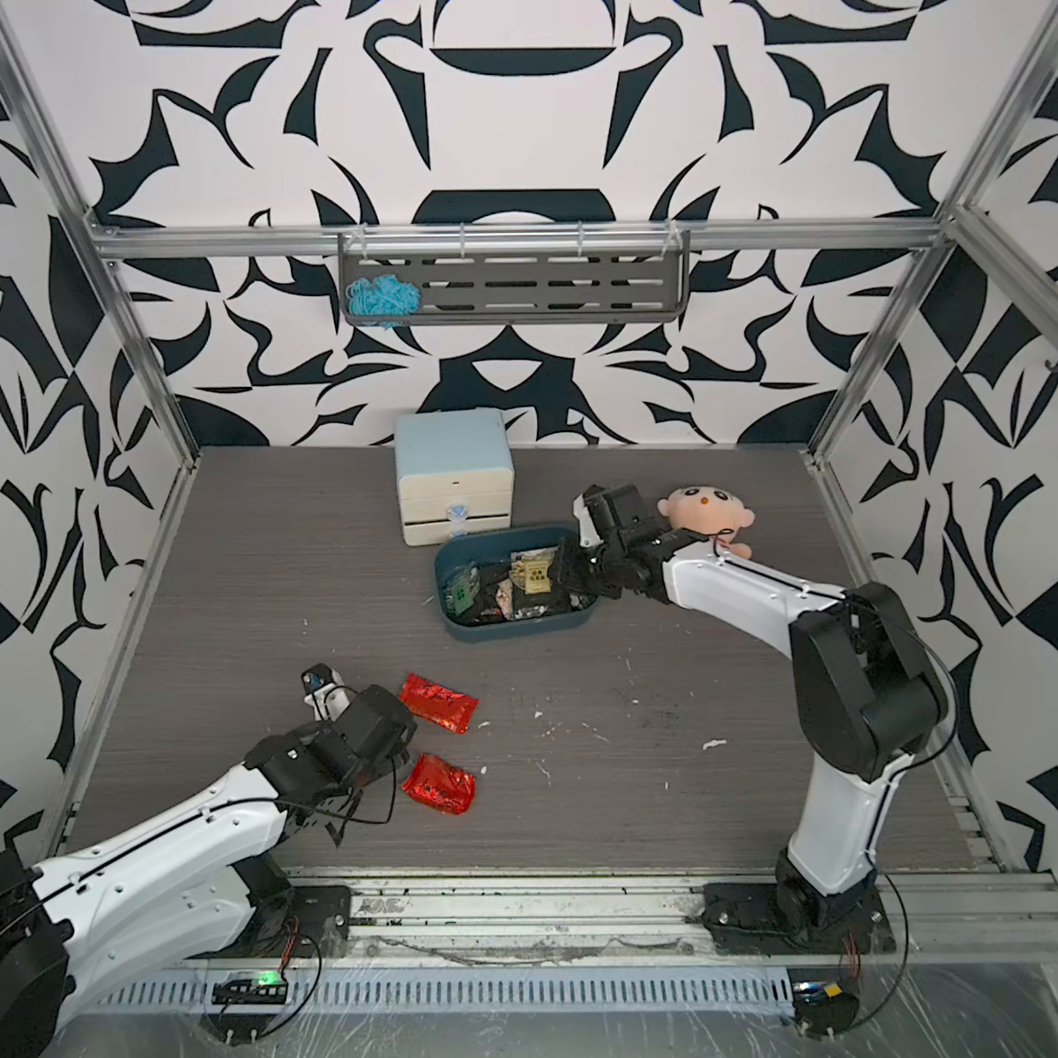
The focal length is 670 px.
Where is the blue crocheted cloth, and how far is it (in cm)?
(385, 298), 92.5 cm
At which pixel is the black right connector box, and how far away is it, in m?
(823, 1009), 0.725 m
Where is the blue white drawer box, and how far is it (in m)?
(457, 472), 0.984 m
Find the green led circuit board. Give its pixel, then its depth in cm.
(270, 987), 74.0 cm
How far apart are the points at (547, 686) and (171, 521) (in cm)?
72.1
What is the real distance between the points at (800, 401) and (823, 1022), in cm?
90.6
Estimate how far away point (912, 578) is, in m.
1.021
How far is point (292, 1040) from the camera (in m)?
0.688
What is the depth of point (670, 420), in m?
1.222
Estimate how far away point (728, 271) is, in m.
1.008
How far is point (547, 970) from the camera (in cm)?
72.7
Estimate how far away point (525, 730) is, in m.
0.900
